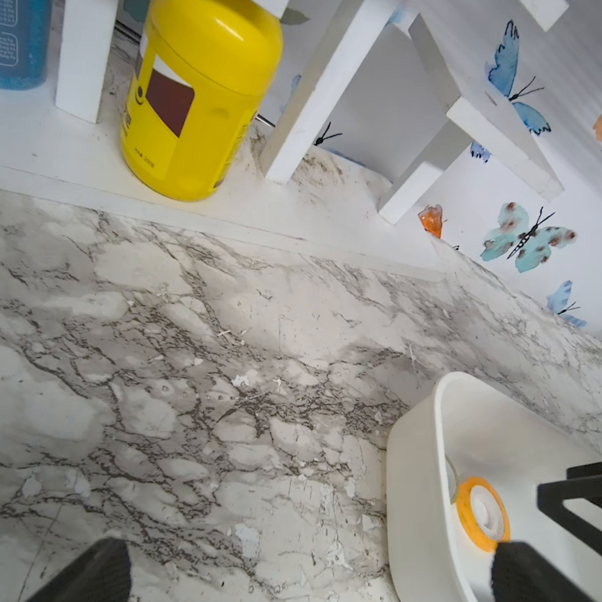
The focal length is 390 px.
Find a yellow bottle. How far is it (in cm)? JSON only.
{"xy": [210, 50], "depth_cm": 20.1}
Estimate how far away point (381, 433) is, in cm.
30.5
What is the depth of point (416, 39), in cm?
35.2
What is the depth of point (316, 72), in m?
0.292
